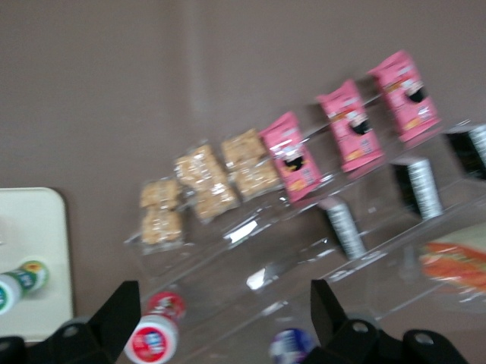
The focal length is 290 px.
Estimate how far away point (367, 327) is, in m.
0.095
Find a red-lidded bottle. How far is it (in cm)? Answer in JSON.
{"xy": [155, 337], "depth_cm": 33.6}
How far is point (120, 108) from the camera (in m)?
0.482
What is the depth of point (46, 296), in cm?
50.4
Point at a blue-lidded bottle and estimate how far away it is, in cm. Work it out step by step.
Position in the image: (291, 346)
Endpoints: (270, 346), (314, 346)
Span in the image = 314 - 270 = 44 px
True span ≈ 5.2 cm
Depth = focal length · true span / span in the image = 290 · 5.2 / 44 = 34.3 cm
